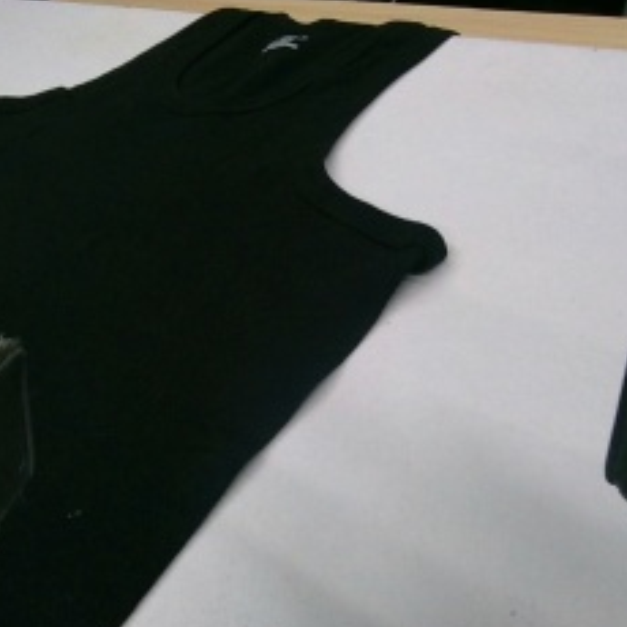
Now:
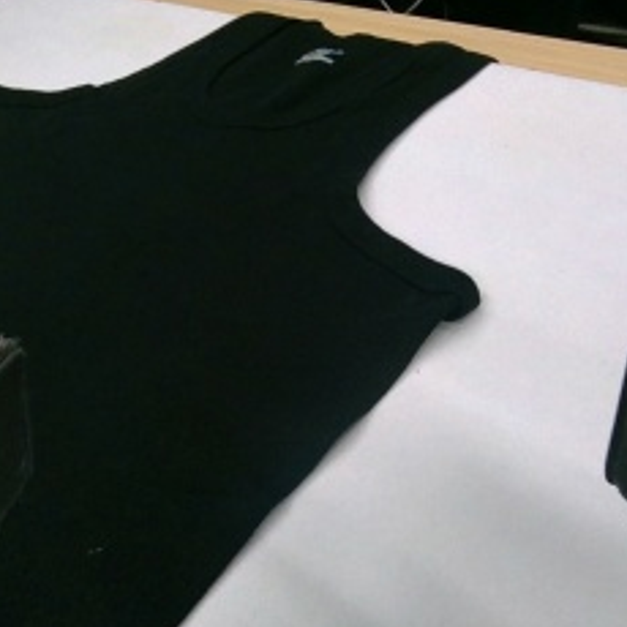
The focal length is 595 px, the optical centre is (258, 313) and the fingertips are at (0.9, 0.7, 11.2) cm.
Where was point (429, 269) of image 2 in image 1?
[395, 227]
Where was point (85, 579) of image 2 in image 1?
[64, 541]
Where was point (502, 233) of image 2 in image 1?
[467, 188]
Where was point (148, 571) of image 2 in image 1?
[126, 528]
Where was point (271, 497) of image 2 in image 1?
[247, 450]
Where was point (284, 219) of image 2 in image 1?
[254, 193]
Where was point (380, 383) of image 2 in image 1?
[351, 336]
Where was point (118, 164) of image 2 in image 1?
[91, 157]
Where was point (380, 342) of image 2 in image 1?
[349, 298]
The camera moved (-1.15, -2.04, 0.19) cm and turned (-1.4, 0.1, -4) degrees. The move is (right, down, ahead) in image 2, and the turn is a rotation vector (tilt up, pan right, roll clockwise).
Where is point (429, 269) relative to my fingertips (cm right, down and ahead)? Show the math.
Match in image 1: (395, 227)
Lens distortion: small
Without the rotation = (395, 227) rotated by (1.4, -0.1, 4) degrees = (401, 222)
Shift in y = 222 − 269 = -47 px
Pixels from centre = 222 − 313 = -91 px
Depth = (focal length × move down − pixels from centre × move ahead) ÷ shift = (595 × (-2.04) − (-91) × 0.19) ÷ (-47) = (-1213.8 − (-17.29)) ÷ (-47) = -1196.51 ÷ (-47) = 25.5 cm
Right of the camera = (x − centre x) × depth ÷ focal length = (429 − 258) × 25.5 ÷ 595 = 7.3 cm
Down from the camera = (y − centre y) × depth ÷ focal length = (269 − 313) × 25.5 ÷ 595 = -1.9 cm
Offset = (right, down, depth) − fingertips = (7.3, -1.9, 25.5) − (0.9, 0.7, 11.2) = (6.4, -2.6, 14.3) cm
Between the fingers? no
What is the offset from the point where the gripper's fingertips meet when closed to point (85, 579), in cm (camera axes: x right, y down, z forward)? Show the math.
Match in image 1: (64, 541)
Lens distortion: small
Without the rotation = (64, 541) rotated by (1.4, -0.1, 4) degrees = (50, 511)
Shift in y = 511 − 579 = -68 px
Pixels from centre = 511 − 313 = 198 px
Depth = (focal length × move down − pixels from centre × move ahead) ÷ shift = (595 × (-2.04) − 198 × 0.19) ÷ (-68) = (-1213.8 − 37.62) ÷ (-68) = -1251.42 ÷ (-68) = 18.4 cm
Right of the camera = (x − centre x) × depth ÷ focal length = (85 − 258) × 18.4 ÷ 595 = -5.3 cm
Down from the camera = (y − centre y) × depth ÷ focal length = (579 − 313) × 18.4 ÷ 595 = 8.2 cm
Offset = (right, down, depth) − fingertips = (-5.3, 8.2, 18.4) − (0.9, 0.7, 11.2) = (-6.2, 7.5, 7.2) cm
Between the fingers? no
